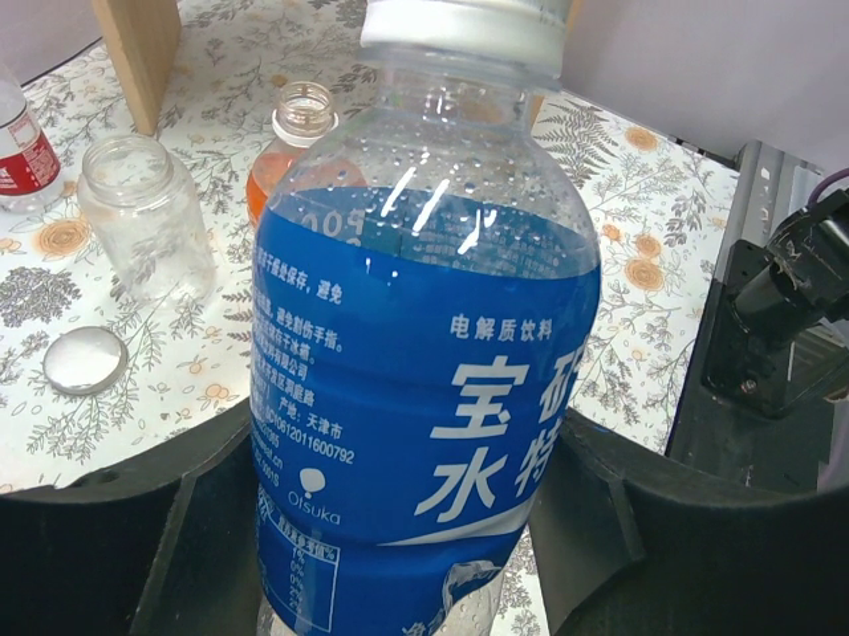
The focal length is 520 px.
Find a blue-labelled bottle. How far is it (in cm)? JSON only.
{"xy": [426, 294], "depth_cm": 6.5}
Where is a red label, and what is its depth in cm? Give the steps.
Pixel: (31, 166)
Opposite edges: (29, 114), (29, 192)
Size in the image = 192 − 114 = 78 px
Physical size ≈ 6.3 cm
Distance from the camera = focal length × physical size / size in the image = 520 × 6.3 / 78 = 42.0 cm
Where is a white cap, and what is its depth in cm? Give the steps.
Pixel: (523, 32)
Opposite edges: (361, 38), (564, 38)
Size in the image = 564 − 361 = 203 px
Physical size ≈ 3.0 cm
Distance from the camera = focal length × physical size / size in the image = 520 × 3.0 / 203 = 7.7 cm
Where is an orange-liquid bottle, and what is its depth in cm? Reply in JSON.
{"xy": [305, 118], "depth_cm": 23.9}
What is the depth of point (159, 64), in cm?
53.2
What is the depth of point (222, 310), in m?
0.422
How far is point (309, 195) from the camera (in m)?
0.072
